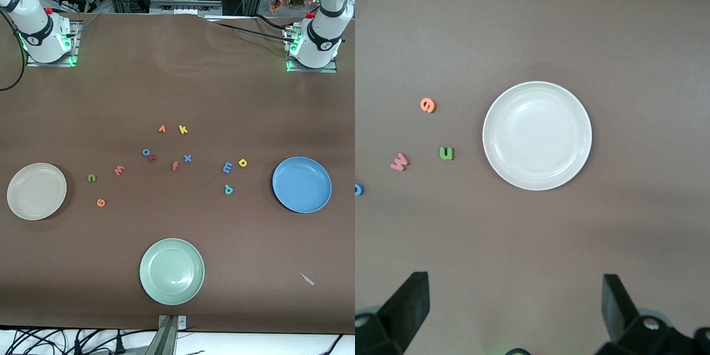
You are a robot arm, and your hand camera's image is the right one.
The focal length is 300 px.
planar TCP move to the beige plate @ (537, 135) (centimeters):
1.5 right; 8.4 up
